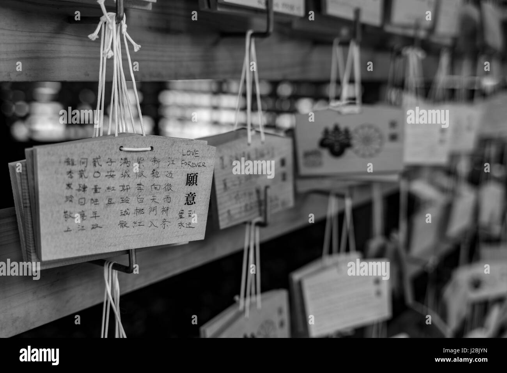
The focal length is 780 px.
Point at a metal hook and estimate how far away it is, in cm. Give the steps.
Pixel: (119, 265)
Endpoints: (88, 262), (135, 262)
Span in the image = 135 - 88 = 47 px
True span ≈ 3.5 cm
Depth = focal length · true span / span in the image = 780 · 3.5 / 47 = 58.1 cm
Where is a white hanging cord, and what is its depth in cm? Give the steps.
Pixel: (100, 80)
Endpoints: (94, 137), (100, 17)
Span in the image = √((100 - 94)² + (137 - 17)²) = 120 px
True span ≈ 8.9 cm
Depth = focal length · true span / span in the image = 780 · 8.9 / 120 = 57.9 cm
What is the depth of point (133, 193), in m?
0.557
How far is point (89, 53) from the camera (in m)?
0.624
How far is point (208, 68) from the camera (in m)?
0.737
